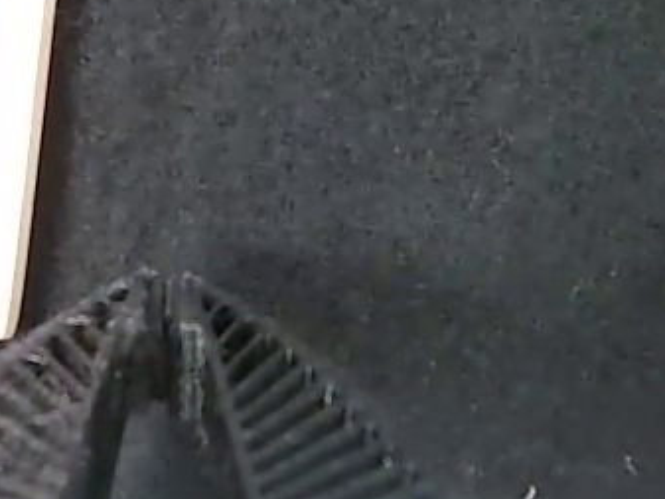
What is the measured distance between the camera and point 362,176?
0.140 metres

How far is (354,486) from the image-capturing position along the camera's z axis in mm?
94

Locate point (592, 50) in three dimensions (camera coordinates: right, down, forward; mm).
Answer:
(41, -32, 146)

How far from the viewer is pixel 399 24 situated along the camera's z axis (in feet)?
0.461

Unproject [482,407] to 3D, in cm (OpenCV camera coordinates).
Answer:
(2.2, 2.4, 14.3)

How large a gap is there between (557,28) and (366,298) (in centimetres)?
5.2

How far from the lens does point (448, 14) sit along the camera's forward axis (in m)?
0.142

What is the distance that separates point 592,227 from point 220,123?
0.060 metres

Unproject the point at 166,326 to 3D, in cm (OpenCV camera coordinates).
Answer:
(-2.3, 1.1, 12.3)

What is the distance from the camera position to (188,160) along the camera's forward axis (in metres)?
0.135

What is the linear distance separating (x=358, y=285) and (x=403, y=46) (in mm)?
38

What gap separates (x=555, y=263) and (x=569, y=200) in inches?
0.40

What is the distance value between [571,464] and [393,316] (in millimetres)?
34

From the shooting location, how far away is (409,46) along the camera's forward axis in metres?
0.141

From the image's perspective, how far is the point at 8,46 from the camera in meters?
0.128

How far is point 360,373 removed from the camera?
140 millimetres

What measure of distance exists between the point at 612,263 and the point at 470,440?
3.5cm

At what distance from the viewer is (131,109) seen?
0.134m
